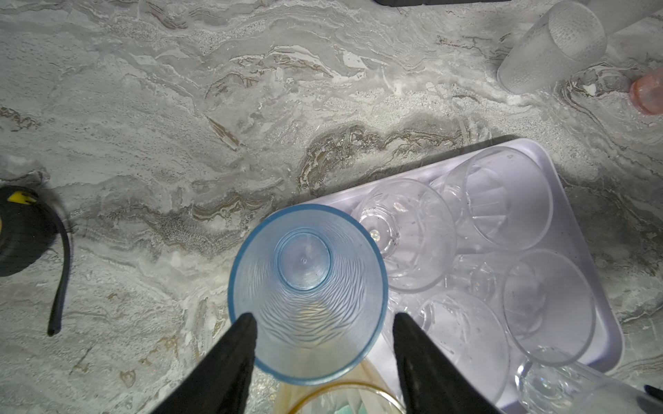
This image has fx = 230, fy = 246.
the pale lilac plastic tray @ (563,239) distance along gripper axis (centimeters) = 17.5
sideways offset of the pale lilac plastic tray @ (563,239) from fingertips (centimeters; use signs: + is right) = 29.9
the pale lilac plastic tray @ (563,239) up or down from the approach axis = down
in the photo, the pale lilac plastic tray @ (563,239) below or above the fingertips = above
